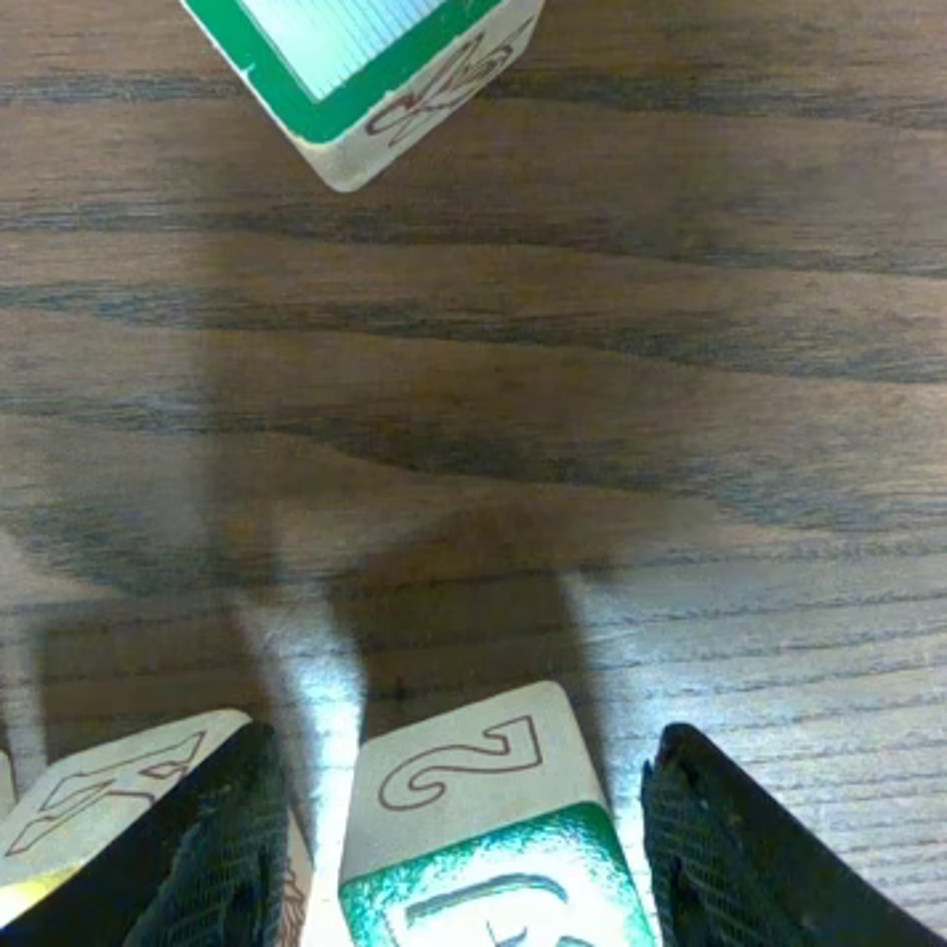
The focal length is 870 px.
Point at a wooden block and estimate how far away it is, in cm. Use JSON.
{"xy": [485, 855], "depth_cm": 8.9}
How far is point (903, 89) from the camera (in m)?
0.106
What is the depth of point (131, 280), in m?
0.107
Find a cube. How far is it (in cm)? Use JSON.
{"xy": [360, 59], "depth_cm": 7.5}
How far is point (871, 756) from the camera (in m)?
0.123
